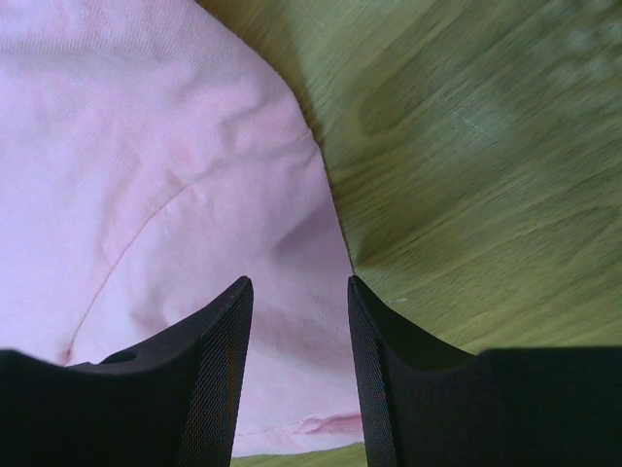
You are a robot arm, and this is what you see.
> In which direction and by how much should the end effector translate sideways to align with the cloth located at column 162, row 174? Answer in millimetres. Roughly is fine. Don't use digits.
Fifty-five millimetres left.
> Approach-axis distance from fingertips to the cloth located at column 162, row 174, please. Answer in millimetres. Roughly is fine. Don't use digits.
Thirty-nine millimetres.
